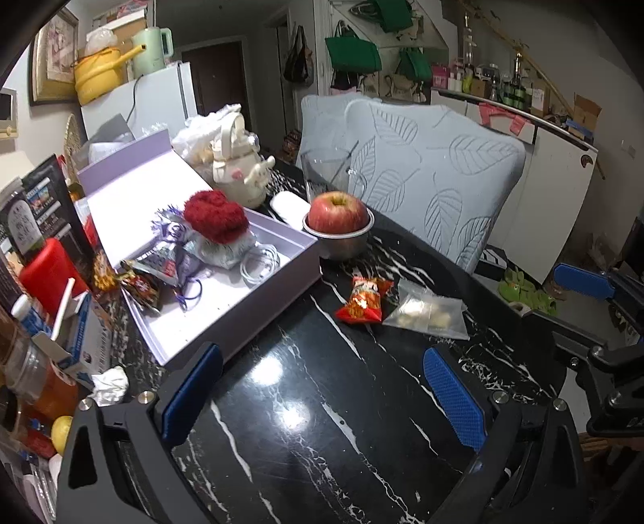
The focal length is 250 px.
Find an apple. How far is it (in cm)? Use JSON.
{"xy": [336, 211], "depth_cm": 29.3}
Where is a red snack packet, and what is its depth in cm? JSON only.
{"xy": [363, 308], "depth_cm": 24.9}
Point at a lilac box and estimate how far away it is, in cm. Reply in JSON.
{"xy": [144, 177], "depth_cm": 36.5}
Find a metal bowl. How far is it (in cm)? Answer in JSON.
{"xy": [345, 246], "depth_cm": 30.9}
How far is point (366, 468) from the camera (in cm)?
15.4
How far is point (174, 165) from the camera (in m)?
0.40
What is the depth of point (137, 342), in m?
0.25
